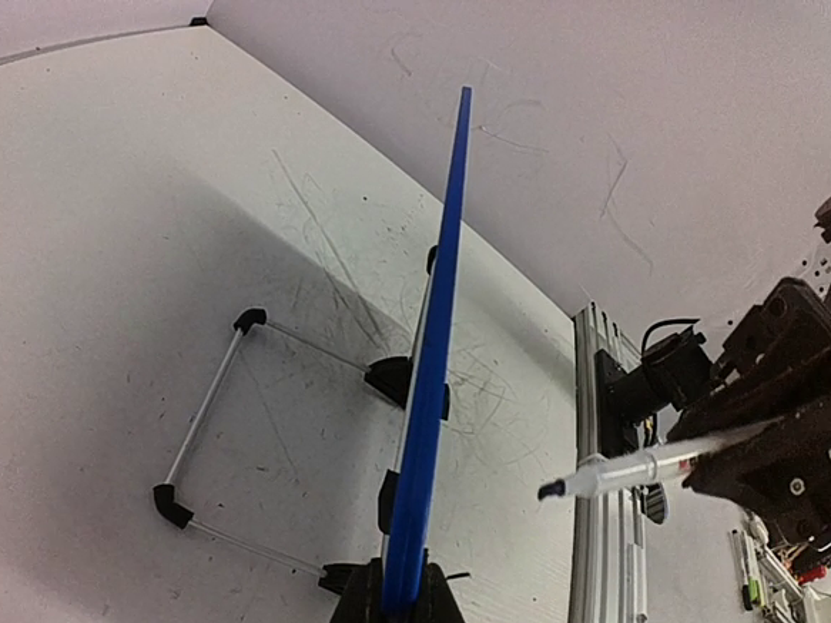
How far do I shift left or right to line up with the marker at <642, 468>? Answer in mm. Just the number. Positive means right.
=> +62
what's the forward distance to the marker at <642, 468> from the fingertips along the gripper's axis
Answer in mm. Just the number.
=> 24
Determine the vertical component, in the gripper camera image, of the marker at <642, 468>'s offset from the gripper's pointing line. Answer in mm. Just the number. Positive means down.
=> -7
